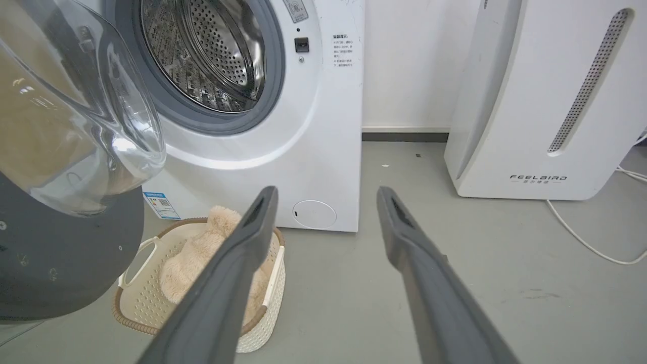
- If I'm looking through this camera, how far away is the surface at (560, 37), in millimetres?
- It's roughly 436 millimetres from the lens.
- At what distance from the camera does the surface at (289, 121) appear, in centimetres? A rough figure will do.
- I'd say 49 centimetres.
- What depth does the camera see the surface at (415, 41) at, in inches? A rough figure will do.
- 31 inches.
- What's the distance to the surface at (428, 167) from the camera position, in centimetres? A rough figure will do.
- About 89 centimetres.
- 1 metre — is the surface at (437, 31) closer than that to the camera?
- Yes.
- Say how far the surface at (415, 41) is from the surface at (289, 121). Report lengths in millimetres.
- About 573 millimetres apart.
